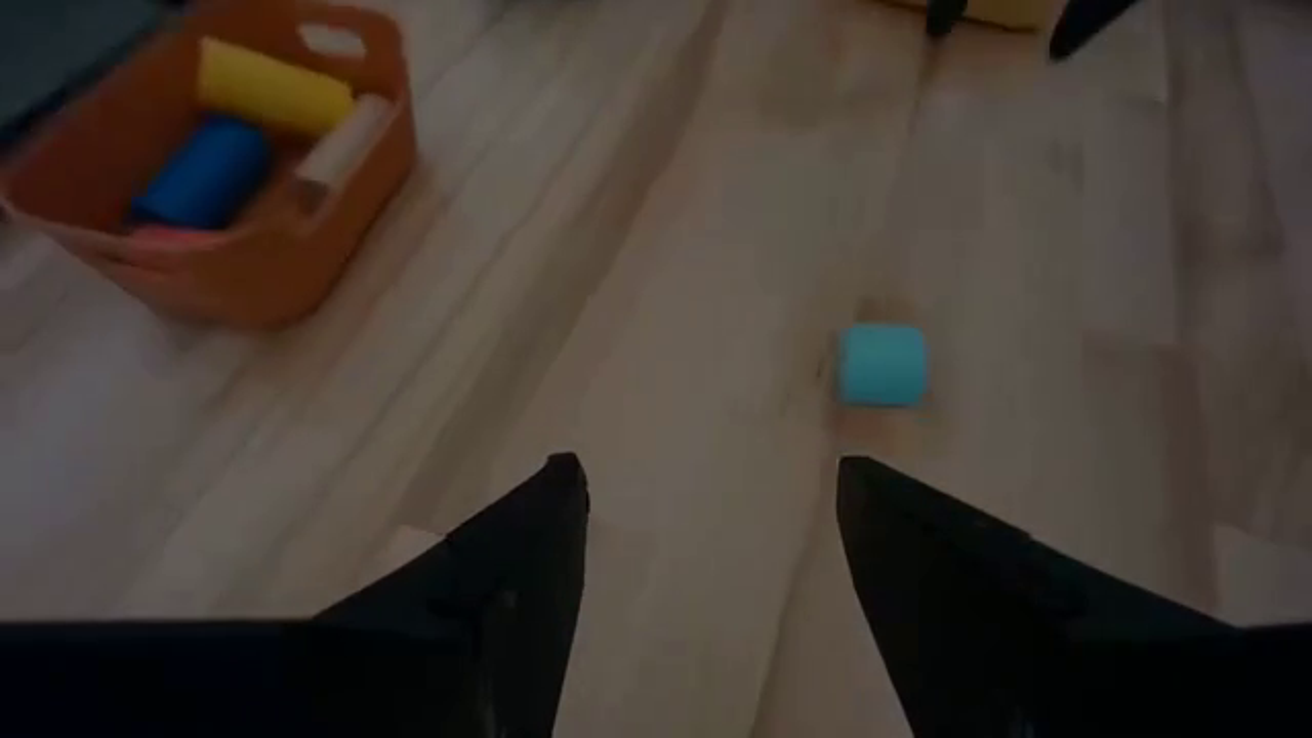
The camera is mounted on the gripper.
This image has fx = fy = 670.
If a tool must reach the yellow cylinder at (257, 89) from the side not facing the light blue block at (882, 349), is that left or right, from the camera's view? left
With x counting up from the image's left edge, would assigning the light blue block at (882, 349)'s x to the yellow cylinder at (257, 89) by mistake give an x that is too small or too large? too large
